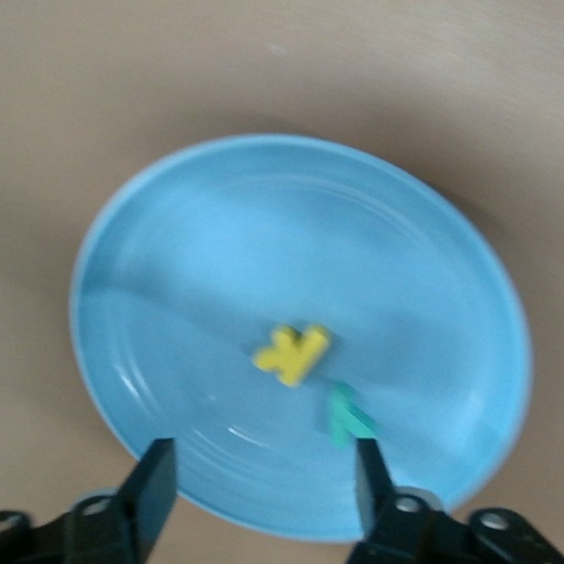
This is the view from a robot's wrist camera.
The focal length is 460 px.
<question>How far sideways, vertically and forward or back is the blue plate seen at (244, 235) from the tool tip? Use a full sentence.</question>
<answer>Expressed in the hand's own frame, the displacement to the blue plate seen at (244, 235) is 1.0 cm to the left, 8.1 cm up and 3.5 cm forward.</answer>
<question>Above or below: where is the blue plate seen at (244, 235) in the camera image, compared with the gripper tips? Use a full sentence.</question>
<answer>In the camera image, the blue plate seen at (244, 235) is above the gripper tips.</answer>
